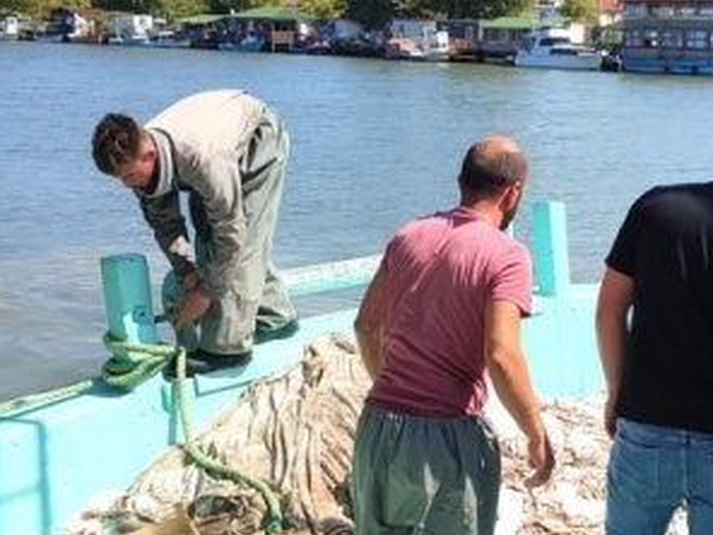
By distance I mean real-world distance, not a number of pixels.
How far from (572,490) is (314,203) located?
49.8 feet

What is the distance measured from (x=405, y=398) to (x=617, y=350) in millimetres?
578

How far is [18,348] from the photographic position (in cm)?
1117

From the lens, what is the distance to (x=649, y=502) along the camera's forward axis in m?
2.85

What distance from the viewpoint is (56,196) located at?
19.6 meters

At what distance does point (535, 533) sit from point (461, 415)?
1350mm

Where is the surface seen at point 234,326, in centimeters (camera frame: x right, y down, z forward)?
(-47, 23, 466)

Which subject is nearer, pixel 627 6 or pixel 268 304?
pixel 268 304

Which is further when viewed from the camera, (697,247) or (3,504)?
(3,504)

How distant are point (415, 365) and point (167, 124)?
1.96 m

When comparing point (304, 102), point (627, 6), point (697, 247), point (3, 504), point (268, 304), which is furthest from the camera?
point (627, 6)

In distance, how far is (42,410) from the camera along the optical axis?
168 inches

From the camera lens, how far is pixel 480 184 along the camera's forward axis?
9.62 feet

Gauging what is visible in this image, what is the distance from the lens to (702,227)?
2.68 meters

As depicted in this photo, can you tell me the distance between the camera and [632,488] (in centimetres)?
288

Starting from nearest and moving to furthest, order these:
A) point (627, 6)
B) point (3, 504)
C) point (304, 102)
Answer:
point (3, 504) < point (304, 102) < point (627, 6)

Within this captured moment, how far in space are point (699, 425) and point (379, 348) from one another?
91cm

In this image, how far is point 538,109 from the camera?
122ft

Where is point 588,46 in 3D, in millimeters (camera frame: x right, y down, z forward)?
(14144, -13431, 70426)

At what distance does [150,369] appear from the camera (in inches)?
176

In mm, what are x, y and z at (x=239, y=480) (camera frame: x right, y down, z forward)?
(-404, 751, 4174)

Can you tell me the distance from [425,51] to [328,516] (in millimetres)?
75683
